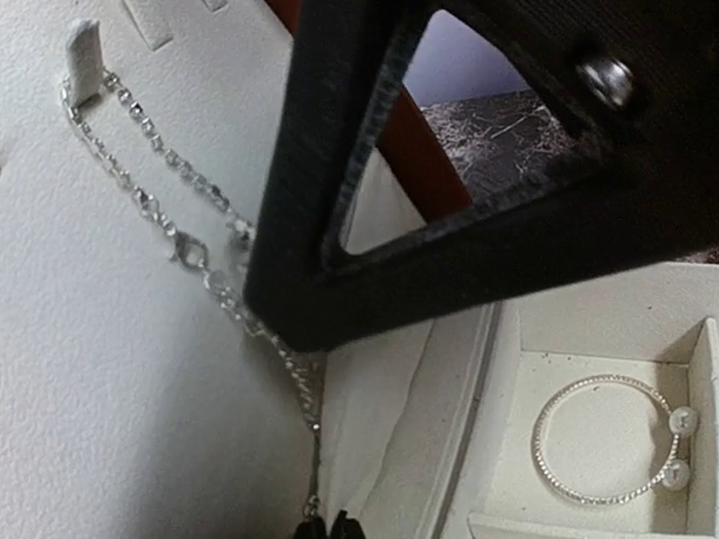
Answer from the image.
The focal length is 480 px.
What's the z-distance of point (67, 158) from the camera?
About 0.07 m
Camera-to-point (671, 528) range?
About 0.13 m
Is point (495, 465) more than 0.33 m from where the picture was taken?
No
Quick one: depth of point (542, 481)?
About 0.16 m
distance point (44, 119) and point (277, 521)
About 0.10 m
